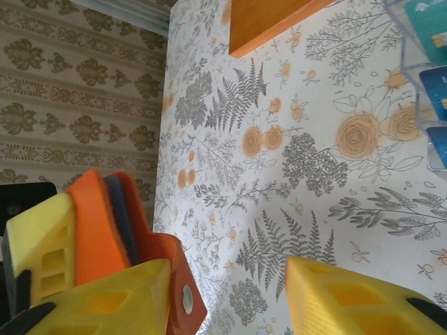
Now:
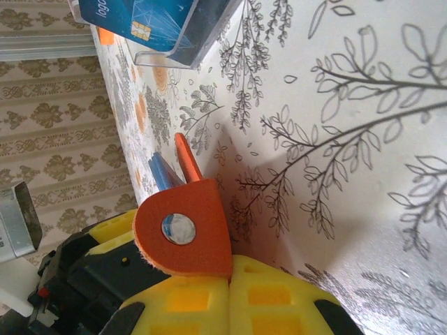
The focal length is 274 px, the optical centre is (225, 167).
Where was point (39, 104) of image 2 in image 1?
[89, 58]
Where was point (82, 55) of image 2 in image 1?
[147, 28]
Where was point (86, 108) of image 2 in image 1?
[132, 81]
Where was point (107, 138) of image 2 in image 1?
[141, 118]
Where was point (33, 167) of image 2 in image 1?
[60, 119]
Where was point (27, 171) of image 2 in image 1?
[53, 121]
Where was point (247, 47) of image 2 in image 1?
out of view
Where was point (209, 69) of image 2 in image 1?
out of view
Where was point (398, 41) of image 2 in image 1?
out of view
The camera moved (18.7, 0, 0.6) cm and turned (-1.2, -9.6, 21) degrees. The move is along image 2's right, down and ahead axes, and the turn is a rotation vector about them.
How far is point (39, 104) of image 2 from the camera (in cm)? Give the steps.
In image 1: (89, 58)
Lens distortion: small
Corrected for the turn = (89, 58) rotated by (1.2, 9.6, -21) degrees = (113, 104)
Shift in x = 113 - 39 = 74 px
Pixels from centre = 113 - 225 = -112 px
Depth = (focal length * move right - pixels from centre * move ahead) / shift = (274 * 18.7 - (-112) * 0.6) / 74 = (5123.8 - (-67.2)) / 74 = 5191 / 74 = 70.1 cm
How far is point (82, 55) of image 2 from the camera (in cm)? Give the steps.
In image 1: (147, 28)
Lens distortion: small
Corrected for the turn = (147, 28) rotated by (1.2, 9.6, -21) degrees = (150, 55)
Shift in x = 150 - 82 = 68 px
Pixels from centre = 150 - 225 = -75 px
Depth = (focal length * move right - pixels from centre * move ahead) / shift = (274 * 18.7 - (-75) * 0.6) / 68 = (5123.8 - (-45)) / 68 = 5168.8 / 68 = 76.0 cm
